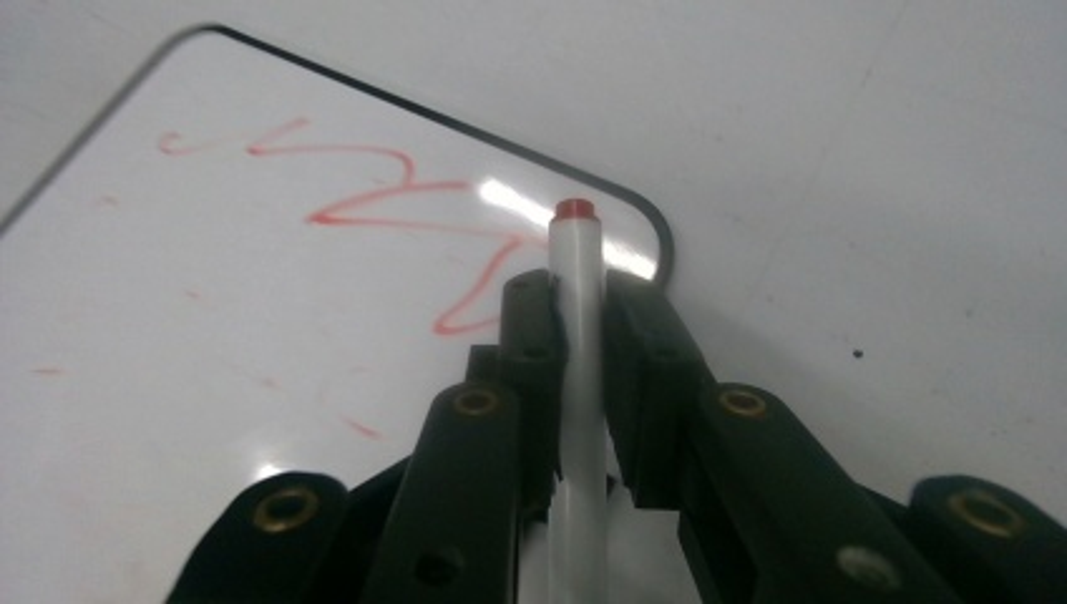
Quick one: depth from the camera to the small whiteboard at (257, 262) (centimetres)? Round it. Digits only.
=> 16
